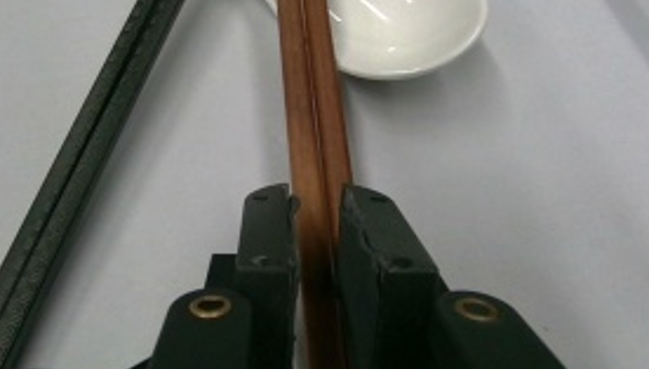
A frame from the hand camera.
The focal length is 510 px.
<question>What's the z-distance of the brown chopsticks seen at (x=311, y=71) from the camera? Answer in a sentence.</question>
<answer>The depth of the brown chopsticks seen at (x=311, y=71) is 4.7 inches.</answer>
<question>Depth estimate for the white spoon seen at (x=400, y=12), please. Answer in a sentence.</question>
<answer>Relative to the camera, the white spoon seen at (x=400, y=12) sits at a depth of 5.4 inches.</answer>
<question>Estimate, in the real 3D scene, the distance from the brown chopsticks seen at (x=311, y=71) to the white spoon seen at (x=400, y=12). Answer in a sentence.</question>
<answer>The white spoon seen at (x=400, y=12) lies at a distance from the brown chopsticks seen at (x=311, y=71) of about 1.3 inches.</answer>
<question>I want the one farther from the camera, point (x=419, y=266) or point (x=210, y=193). Answer in a sentence.</question>
<answer>Between point (x=419, y=266) and point (x=210, y=193), the one lying at greater depth is point (x=210, y=193).</answer>
<question>Tell me the distance from the camera to point (x=426, y=111). Tell me briefly.</question>
<answer>In camera coordinates, point (x=426, y=111) has a depth of 5.7 inches.</answer>
<question>Is point (x=417, y=62) less than 10 inches out from the lens? (Y/N)</question>
<answer>Y</answer>
<question>Please identify which of point (x=102, y=203) and point (x=393, y=334) is nearest the camera. Answer in a sentence.</question>
<answer>Looking at point (x=102, y=203) and point (x=393, y=334), the camera sits closer to point (x=393, y=334).</answer>
